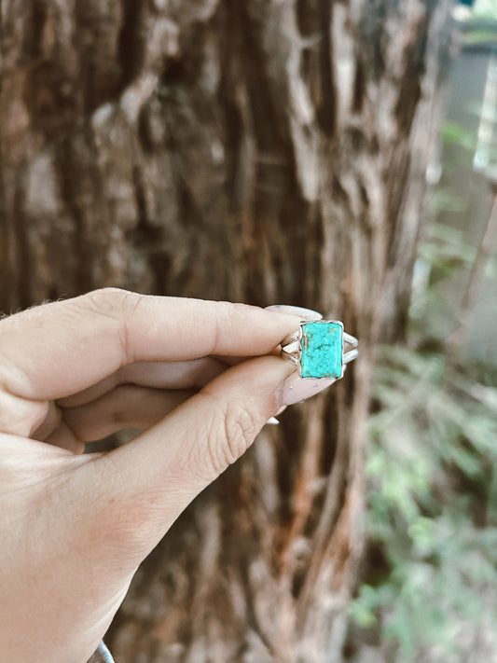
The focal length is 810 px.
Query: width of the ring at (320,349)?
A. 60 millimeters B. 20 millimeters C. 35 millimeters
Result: B. 20 millimeters
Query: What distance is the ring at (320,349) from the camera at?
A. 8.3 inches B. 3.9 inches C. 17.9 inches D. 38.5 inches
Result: A. 8.3 inches
